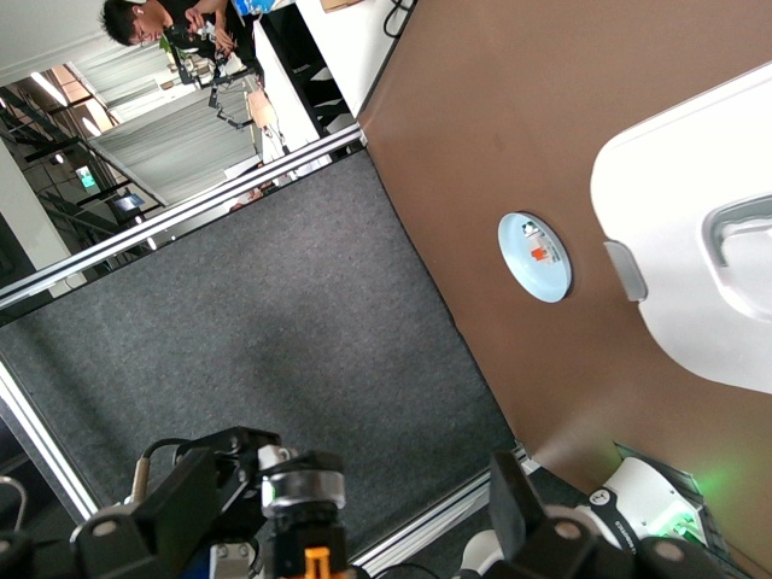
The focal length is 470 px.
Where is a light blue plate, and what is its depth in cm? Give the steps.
Location: (545, 280)
Edges: (511, 213), (560, 299)
Size in pixels = sqrt((560 - 511)^2 + (299 - 213)^2) = 99 px
Real size ≈ 18.0 cm
Distance = focal length * real size / size in pixels = 470 * 18.0 / 99 = 85.5 cm
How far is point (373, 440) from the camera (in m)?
1.513
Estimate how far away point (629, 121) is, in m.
0.545
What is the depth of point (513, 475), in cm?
12.9
